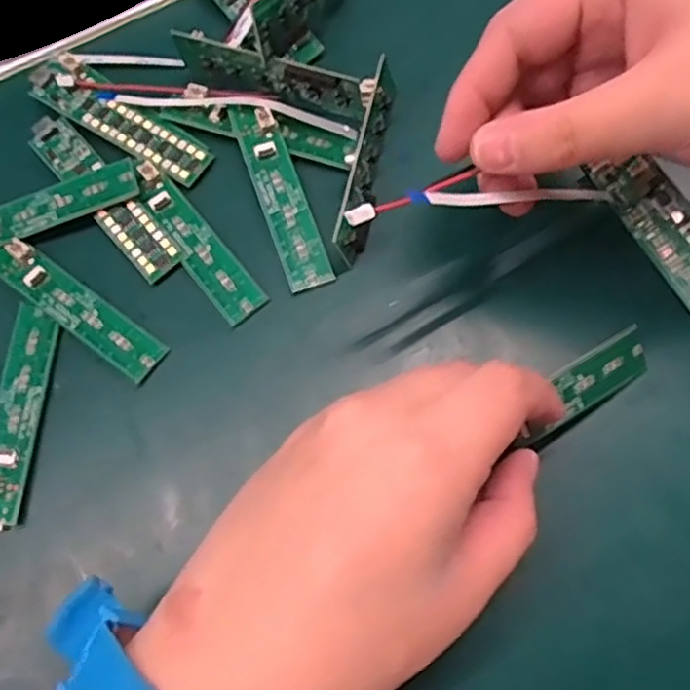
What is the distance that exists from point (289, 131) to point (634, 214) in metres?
0.140

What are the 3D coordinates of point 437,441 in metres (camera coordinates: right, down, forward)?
(0.022, 0.023, 0.164)

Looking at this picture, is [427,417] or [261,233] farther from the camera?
[261,233]

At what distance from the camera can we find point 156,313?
0.262 metres

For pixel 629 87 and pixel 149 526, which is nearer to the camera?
pixel 629 87

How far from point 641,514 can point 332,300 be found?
0.132 metres

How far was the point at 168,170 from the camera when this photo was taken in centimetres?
27.8

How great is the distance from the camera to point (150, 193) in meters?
0.275

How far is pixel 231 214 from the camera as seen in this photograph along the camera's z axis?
10.81 inches

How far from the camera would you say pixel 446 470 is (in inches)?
6.36

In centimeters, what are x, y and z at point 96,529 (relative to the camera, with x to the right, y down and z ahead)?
(-8.8, 6.5, 24.4)

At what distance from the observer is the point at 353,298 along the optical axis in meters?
0.266

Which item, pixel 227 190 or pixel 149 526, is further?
pixel 227 190

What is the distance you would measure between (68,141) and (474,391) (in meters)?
0.203

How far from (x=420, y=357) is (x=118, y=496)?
0.120 metres

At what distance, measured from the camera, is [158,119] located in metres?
0.285

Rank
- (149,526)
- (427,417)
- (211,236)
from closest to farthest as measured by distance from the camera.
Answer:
(427,417), (149,526), (211,236)

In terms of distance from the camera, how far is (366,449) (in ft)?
0.543

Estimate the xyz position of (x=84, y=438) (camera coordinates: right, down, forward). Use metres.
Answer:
(-0.095, 0.034, 0.251)

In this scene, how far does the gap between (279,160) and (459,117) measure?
0.090 m

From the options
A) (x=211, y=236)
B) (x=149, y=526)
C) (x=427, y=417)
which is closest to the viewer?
(x=427, y=417)

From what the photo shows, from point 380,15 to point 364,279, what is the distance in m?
0.131

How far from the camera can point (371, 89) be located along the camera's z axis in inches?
10.66
